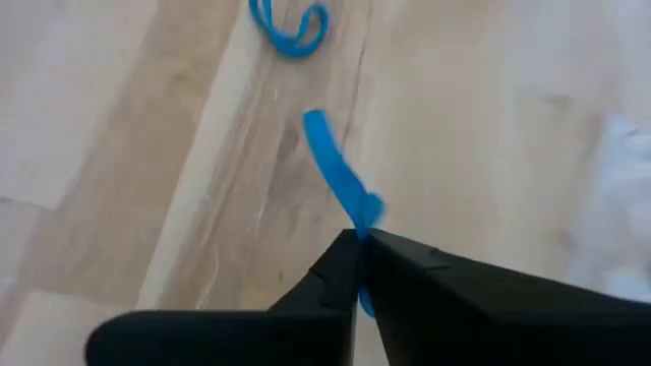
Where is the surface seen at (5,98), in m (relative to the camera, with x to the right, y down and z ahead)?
(-0.158, -0.043, 0.161)

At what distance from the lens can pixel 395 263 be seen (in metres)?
0.077

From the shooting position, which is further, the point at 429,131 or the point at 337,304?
the point at 429,131

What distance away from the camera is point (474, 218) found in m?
0.183

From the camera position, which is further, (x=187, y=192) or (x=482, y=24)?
(x=482, y=24)

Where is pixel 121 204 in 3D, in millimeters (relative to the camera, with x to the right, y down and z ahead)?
(-98, 9, 156)

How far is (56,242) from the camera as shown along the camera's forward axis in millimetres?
147

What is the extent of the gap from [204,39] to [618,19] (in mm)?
298

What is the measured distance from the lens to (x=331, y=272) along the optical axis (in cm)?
7.2

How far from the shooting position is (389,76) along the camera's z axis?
200 mm

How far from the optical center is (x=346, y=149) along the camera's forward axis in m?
0.182

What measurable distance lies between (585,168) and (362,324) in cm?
17.0

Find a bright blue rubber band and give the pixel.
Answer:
[341, 182]

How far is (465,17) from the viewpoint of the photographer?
8.81 inches

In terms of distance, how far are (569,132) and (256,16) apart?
0.208m

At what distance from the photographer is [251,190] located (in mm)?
168

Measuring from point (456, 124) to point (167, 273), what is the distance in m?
0.176

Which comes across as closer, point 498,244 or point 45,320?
point 45,320
